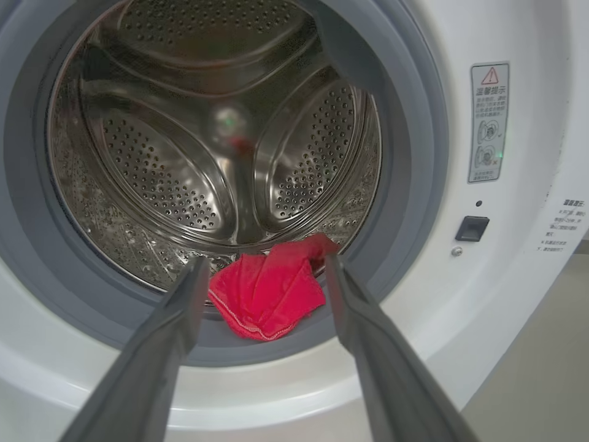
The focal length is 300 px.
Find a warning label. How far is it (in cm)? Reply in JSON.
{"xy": [489, 74], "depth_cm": 18.3}
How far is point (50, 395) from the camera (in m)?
0.266
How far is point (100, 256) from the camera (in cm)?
30.1
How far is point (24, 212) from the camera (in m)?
0.209
